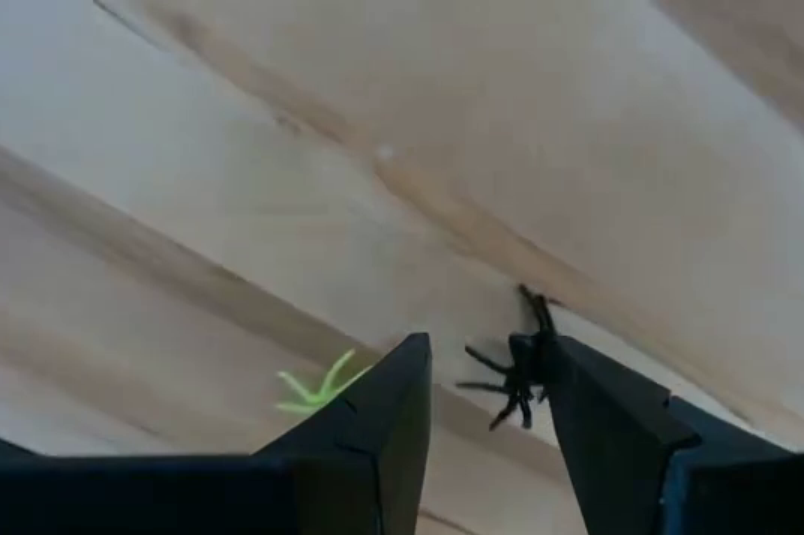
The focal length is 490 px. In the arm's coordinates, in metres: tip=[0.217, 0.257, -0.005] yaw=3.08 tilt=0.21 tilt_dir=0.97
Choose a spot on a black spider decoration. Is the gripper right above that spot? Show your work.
Black spider decoration: at (512, 384)
Where the gripper would land: (499, 342)
Offset right in the image ≈ 0.004 m
Offset up in the image ≈ -0.012 m
Image right, in the arm's axes = (cos(yaw), sin(yaw)) = (cos(3.08), sin(3.08)) = (-0.998, 0.062)
Image up, in the arm's axes = (-sin(yaw), cos(yaw)) = (-0.062, -0.998)
Move = offset right × image right + offset up × image up = 0.004 × (-0.998, 0.062) + (-0.012) × (-0.062, -0.998) = (-0.003, 0.012) m
Target = tip + move = (0.217, 0.257) + (-0.003, 0.012) = (0.214, 0.269) m
Distance to move = √((-0.003)² + 0.012²) = 0.012 m
Lined up (within 0.02 m)? 0.012 < 0.02, so yes
